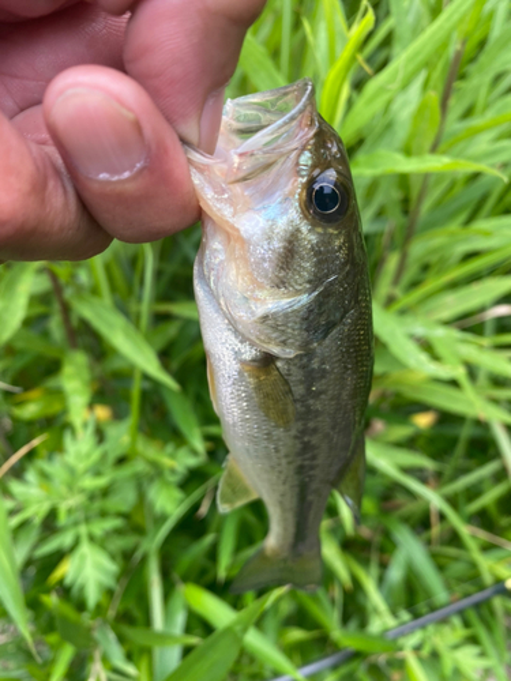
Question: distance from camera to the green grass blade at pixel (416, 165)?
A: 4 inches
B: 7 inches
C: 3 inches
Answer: B

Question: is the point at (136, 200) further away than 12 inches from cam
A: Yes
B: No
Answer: B

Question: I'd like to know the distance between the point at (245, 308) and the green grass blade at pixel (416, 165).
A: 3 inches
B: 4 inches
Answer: A

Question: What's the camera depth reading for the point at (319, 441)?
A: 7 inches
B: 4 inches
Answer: A

